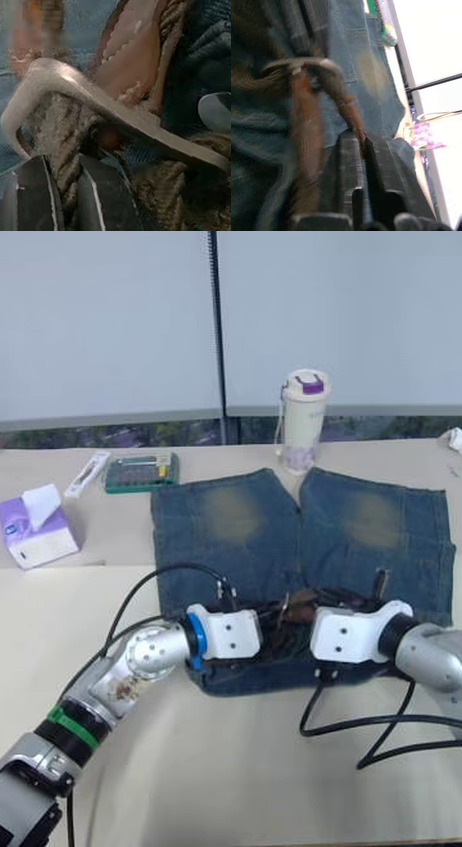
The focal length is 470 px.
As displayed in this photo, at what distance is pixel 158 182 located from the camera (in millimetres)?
92

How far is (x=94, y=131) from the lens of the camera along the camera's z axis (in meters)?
0.09

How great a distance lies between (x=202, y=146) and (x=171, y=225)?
21mm

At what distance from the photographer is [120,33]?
0.11m

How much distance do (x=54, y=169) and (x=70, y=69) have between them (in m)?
0.02

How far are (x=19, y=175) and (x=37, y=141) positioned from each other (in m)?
0.02

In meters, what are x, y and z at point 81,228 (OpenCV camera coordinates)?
(-0.005, 0.018, 0.073)

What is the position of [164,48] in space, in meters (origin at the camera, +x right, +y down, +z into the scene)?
(0.010, -0.014, 0.104)

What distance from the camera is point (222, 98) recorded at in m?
0.12

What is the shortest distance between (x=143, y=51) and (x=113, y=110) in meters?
0.02

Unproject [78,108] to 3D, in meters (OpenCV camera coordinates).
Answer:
(-0.008, -0.001, 0.094)

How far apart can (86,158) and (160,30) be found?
3.5 centimetres

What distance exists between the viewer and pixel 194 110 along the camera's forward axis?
5.04 inches

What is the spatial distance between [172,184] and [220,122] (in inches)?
1.40

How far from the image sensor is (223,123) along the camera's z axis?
0.12m

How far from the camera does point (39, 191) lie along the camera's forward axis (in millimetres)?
75

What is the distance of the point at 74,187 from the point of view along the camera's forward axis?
0.273ft

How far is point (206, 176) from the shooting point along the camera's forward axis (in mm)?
100
